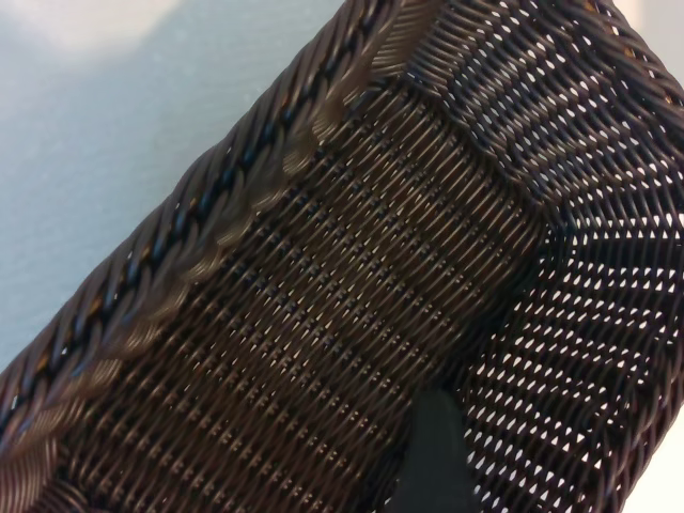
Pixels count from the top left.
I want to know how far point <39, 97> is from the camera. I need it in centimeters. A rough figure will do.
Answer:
23cm, roughly.
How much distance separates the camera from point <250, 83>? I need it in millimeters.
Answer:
Roughly 260mm.
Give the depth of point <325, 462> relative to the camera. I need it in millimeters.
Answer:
Roughly 271mm from the viewpoint.
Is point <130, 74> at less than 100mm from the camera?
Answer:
no
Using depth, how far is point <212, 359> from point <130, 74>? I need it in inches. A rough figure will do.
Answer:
Estimated: 5in.
